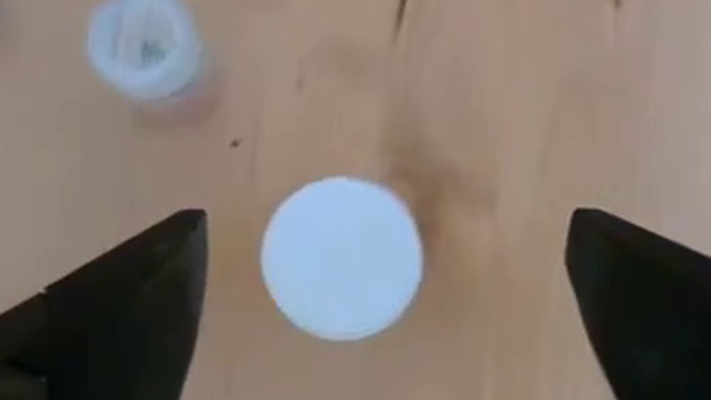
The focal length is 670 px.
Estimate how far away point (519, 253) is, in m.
0.26
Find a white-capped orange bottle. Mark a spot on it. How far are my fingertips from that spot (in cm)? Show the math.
Where the fingertips would meet: at (381, 249), depth ≈ 11.0 cm
White-capped orange bottle: at (345, 260), depth ≈ 18.7 cm
Ahead = object depth - fingertip depth = 18.7 - 11.0 = 7.7 cm
Right of the fingertips ≈ -0.3 cm
Down from the fingertips ≈ 1.6 cm
Straight-line distance = √(ahead² + right² + down²) = √(7.7² + (-0.3)² + 1.6²) = 7.9 cm
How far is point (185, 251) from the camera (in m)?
0.09
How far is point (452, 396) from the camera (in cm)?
25.0
